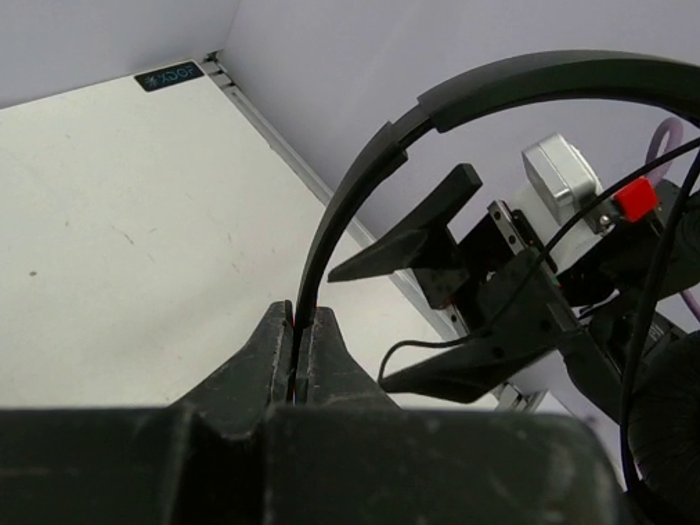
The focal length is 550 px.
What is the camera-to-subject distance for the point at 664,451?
0.16 metres

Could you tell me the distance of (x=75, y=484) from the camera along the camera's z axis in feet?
0.10

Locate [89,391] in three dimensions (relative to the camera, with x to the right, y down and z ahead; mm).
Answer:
(-263, 131, 535)

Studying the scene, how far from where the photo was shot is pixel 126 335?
580 millimetres

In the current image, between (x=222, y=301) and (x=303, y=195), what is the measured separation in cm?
22.6

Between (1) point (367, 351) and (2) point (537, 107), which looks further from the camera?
(1) point (367, 351)

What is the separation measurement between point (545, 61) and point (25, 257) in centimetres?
60.7

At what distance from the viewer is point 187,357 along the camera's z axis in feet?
1.97

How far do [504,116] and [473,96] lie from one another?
602mm

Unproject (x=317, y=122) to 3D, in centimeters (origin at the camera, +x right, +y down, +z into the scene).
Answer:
(-5.1, -21.8, 83.9)

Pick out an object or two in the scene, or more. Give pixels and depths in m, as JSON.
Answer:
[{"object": "thin headband", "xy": [347, 196], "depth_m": 0.116}]

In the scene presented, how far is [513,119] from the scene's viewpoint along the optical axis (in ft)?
2.17

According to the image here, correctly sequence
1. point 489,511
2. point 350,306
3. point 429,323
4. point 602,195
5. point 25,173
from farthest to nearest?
1. point 429,323
2. point 350,306
3. point 25,173
4. point 602,195
5. point 489,511

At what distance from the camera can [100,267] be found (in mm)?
604

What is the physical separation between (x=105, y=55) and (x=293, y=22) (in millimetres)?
266

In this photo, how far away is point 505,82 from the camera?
0.337ft

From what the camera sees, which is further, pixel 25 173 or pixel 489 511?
pixel 25 173

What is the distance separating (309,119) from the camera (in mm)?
847
